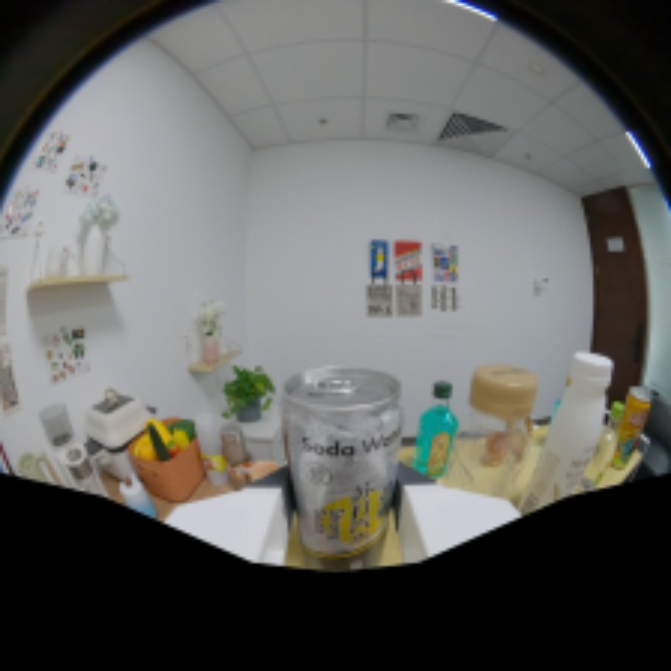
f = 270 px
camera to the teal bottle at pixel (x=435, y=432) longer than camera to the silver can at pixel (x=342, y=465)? Yep
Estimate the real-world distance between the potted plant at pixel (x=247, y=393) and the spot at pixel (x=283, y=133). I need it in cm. The distance from the potted plant at pixel (x=247, y=393) to the spot at pixel (x=283, y=133) is 187.1 cm.
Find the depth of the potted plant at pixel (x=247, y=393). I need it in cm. Measured from the camera, the potted plant at pixel (x=247, y=393) is 126.9 cm away.
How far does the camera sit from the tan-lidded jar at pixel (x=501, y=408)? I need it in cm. The tan-lidded jar at pixel (x=501, y=408) is at a depth of 10.4 cm.
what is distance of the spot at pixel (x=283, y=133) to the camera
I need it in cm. The estimated depth of the spot at pixel (x=283, y=133) from the camera is 151.1 cm.
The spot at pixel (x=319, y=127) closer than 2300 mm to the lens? Yep
